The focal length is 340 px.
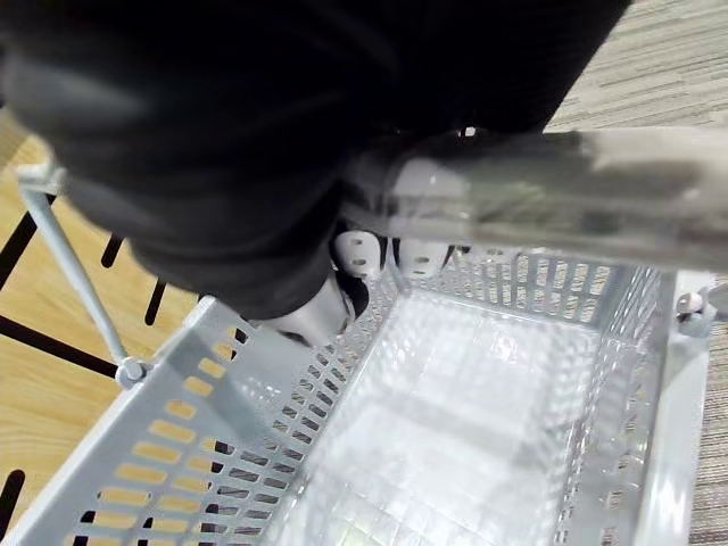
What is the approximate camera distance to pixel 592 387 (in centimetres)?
28.2

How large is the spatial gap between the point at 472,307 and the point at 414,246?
0.956 ft

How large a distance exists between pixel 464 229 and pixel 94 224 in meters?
0.069

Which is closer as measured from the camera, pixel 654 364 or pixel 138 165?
pixel 138 165

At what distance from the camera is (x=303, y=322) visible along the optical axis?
0.098 m

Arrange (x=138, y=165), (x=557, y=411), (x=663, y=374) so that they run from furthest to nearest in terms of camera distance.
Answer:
(x=557, y=411)
(x=663, y=374)
(x=138, y=165)

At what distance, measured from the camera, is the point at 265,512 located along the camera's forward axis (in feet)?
0.935

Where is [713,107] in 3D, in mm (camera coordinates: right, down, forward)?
(889, -442, 830)

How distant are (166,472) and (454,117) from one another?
0.243 metres

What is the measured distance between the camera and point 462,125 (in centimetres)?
6.5

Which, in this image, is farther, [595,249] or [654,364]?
[654,364]

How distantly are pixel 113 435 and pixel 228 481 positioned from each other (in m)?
0.102

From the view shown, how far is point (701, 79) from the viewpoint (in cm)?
89.9

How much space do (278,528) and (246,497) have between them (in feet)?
0.154

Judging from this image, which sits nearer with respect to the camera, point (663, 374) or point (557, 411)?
point (663, 374)

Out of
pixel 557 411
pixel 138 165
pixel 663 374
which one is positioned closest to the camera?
pixel 138 165

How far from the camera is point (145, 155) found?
47mm

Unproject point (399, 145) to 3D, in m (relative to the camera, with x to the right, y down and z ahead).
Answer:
(0.008, -0.027, 0.066)

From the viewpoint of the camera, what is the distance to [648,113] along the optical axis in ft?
2.843

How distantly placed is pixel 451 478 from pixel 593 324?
18.3cm

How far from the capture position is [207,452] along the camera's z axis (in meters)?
0.233

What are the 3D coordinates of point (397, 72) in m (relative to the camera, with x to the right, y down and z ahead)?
(0.007, -0.038, 0.061)

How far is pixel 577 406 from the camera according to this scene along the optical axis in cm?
29.0
